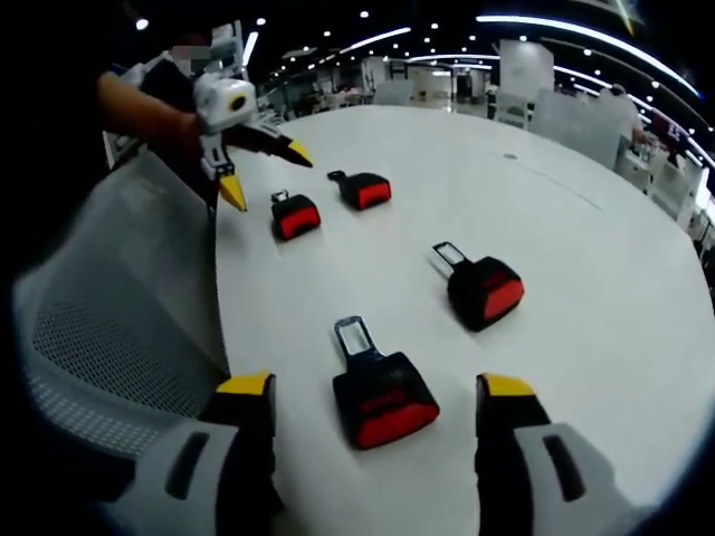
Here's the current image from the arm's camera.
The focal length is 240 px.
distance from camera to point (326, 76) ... 444.3 centimetres.
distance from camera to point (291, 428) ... 11.9 centimetres.
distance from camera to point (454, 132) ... 61.0 centimetres.
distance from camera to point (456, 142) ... 51.7 centimetres.
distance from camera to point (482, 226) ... 24.3 centimetres.
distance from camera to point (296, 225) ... 25.2 centimetres.
